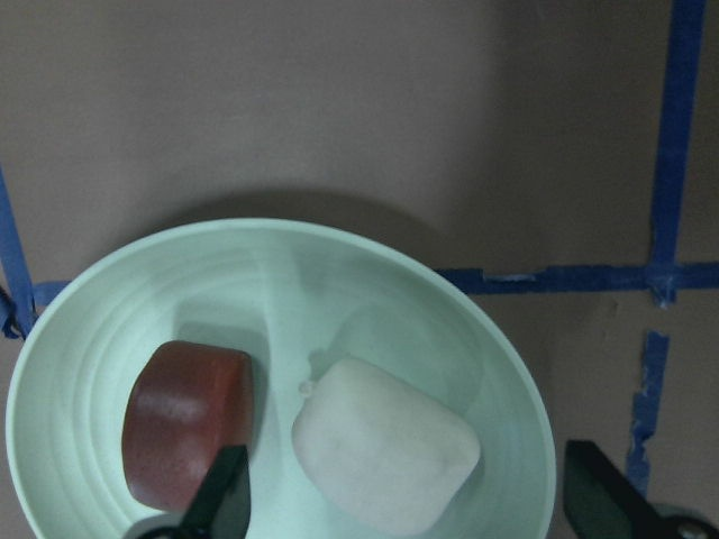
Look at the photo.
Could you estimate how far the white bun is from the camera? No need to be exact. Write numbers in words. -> eighteen centimetres
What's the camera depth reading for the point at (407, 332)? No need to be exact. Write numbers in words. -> nineteen centimetres
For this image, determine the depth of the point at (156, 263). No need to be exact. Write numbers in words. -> eighteen centimetres
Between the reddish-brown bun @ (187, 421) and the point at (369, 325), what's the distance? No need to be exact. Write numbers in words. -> seven centimetres
